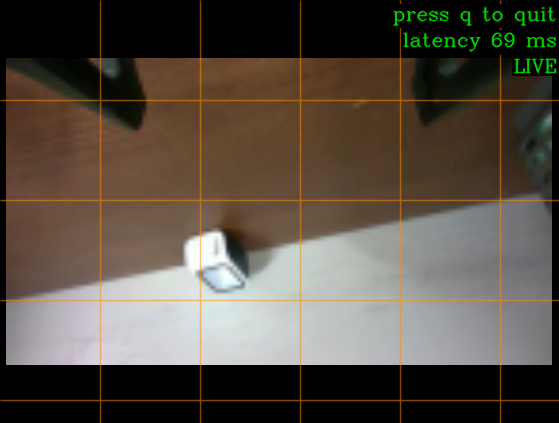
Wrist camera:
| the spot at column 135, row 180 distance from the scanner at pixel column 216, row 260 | 0.20 m |
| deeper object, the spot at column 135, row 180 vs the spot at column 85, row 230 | the spot at column 85, row 230 |
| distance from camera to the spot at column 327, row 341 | 0.54 m |
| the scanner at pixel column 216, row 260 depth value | 0.52 m |
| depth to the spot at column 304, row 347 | 0.54 m |
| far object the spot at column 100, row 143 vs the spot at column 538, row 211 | the spot at column 538, row 211 |
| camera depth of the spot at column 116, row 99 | 0.08 m |
